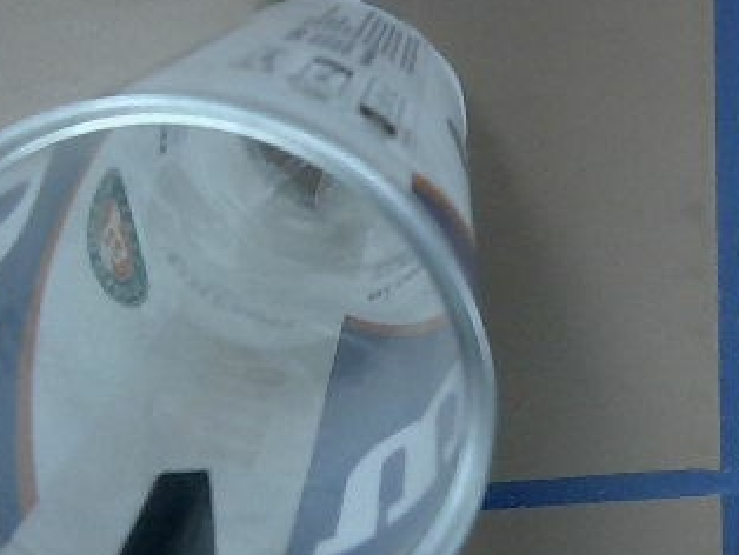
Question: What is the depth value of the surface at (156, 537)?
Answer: Around 0.127m.

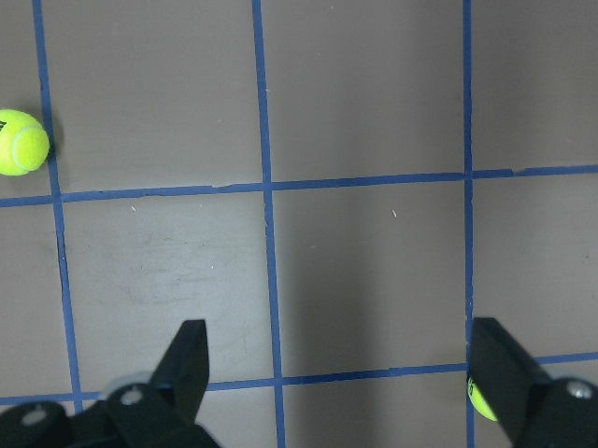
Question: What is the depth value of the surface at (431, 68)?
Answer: Around 0.505m.

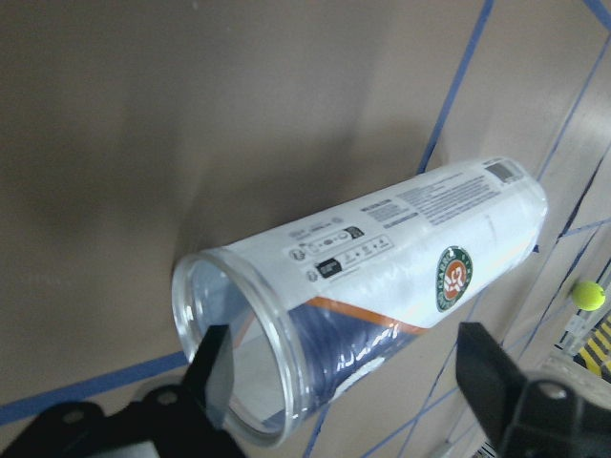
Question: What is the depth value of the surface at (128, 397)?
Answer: Around 0.197m.

